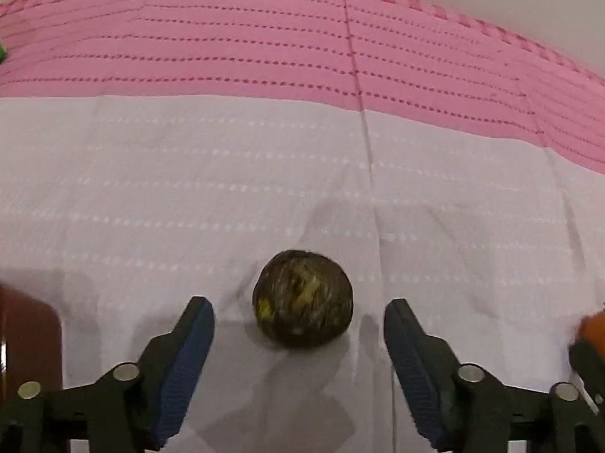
Edge to edge, the dark fruit at pixel [303, 295] spans 3.7 centimeters.
The dark fruit at pixel [303, 295] sits 11.9 centimeters from the camera.
